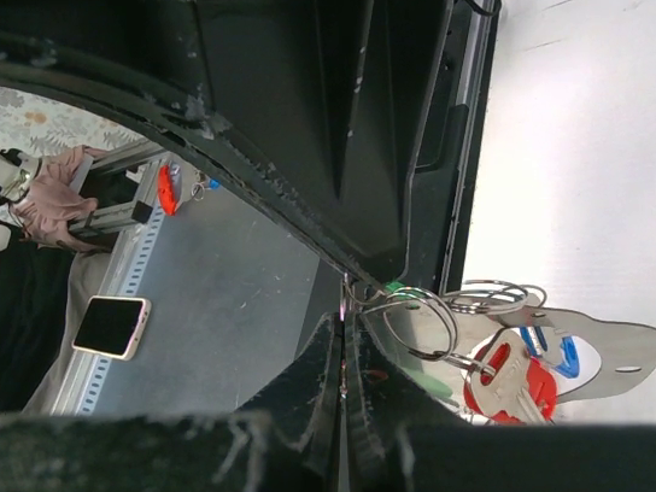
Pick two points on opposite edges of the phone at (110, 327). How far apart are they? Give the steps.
Actual size ≈ 7.8 cm
Opposite edges: (104, 355), (118, 297)
Size in the image = √((118 - 104)² + (355 - 297)²) = 60 px
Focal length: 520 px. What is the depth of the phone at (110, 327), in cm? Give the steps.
Distance = focal length × actual size / size in the image = 520 × 7.8 / 60 = 67.6 cm
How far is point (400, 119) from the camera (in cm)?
13.1
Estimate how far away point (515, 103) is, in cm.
42.9
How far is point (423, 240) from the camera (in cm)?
43.2
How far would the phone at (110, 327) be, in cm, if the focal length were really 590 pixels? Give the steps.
Distance = focal length × actual size / size in the image = 590 × 7.8 / 60 = 76.7 cm
